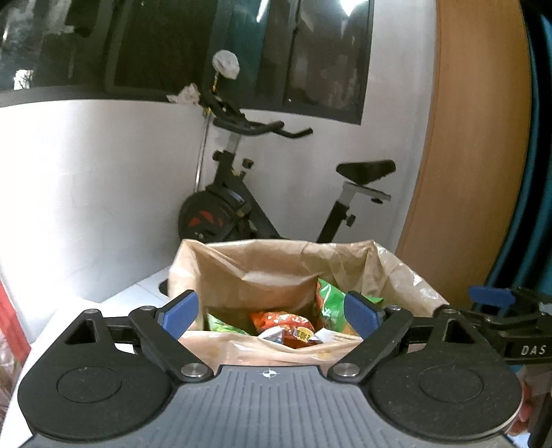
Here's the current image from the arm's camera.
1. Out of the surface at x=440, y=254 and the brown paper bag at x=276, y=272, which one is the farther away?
The surface at x=440, y=254 sits farther back.
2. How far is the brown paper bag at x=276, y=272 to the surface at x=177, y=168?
Around 120.9 cm.
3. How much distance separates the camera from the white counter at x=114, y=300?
117.6 cm, roughly.
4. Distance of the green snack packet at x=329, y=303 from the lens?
Roughly 36.8 cm from the viewpoint.
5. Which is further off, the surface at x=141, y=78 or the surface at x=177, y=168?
the surface at x=177, y=168
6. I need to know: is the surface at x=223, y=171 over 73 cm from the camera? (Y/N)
Y.
